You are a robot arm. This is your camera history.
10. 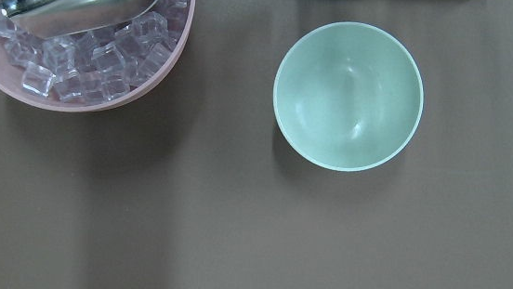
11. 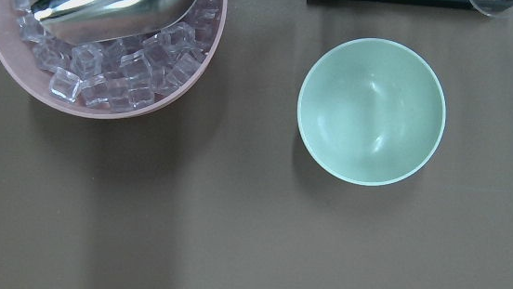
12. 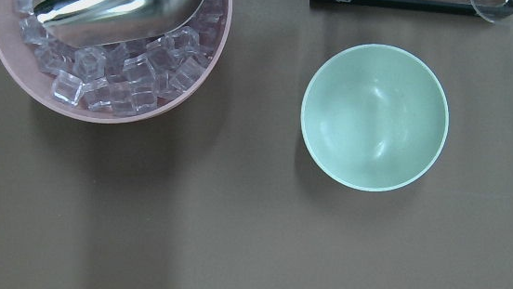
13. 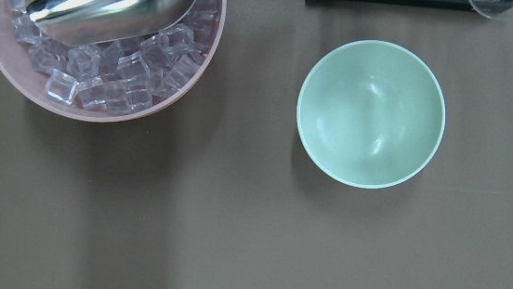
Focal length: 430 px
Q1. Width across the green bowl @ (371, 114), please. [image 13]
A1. 135 millimetres

